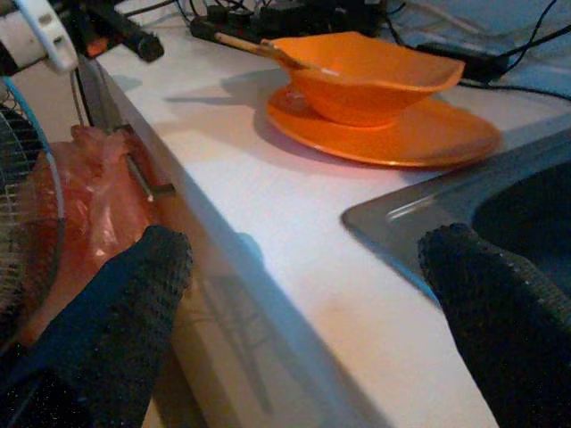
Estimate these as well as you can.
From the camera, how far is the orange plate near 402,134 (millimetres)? Approximately 348 mm.
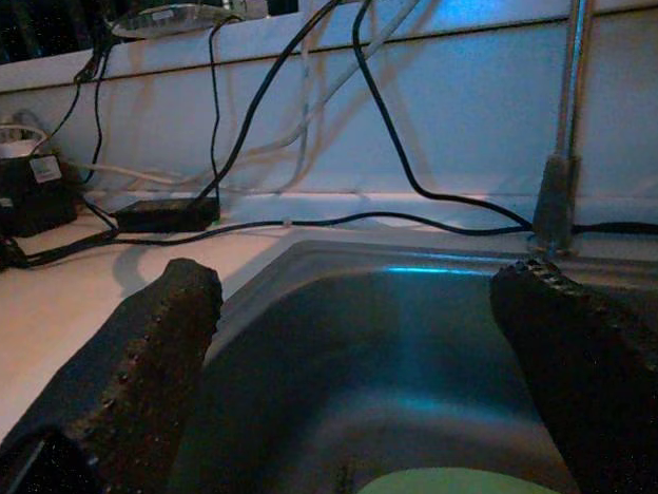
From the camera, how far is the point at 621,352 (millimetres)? Approximately 65 mm.
